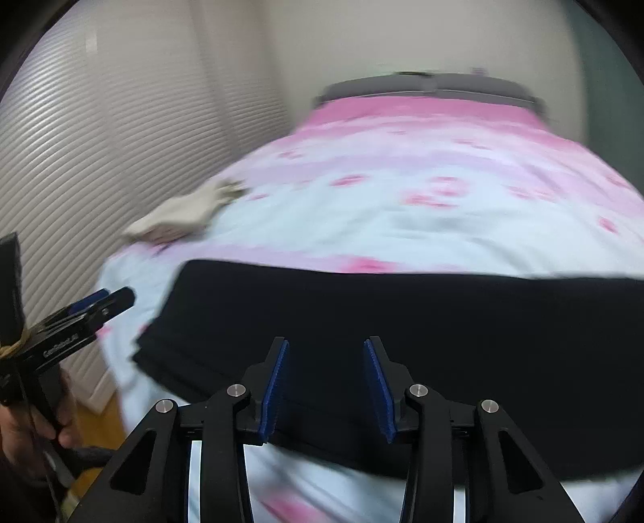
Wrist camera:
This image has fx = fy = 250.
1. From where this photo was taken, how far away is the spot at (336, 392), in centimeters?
Close to 19.0 centimeters.
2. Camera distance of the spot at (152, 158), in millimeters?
Its depth is about 1010 millimeters.
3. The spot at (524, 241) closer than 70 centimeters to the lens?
Yep.
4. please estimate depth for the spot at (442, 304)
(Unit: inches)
Roughly 9.7 inches.
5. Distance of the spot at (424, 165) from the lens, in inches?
It's roughly 19.1 inches from the lens.
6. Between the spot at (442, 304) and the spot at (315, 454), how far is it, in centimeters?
Somewhere around 19.5 centimeters.
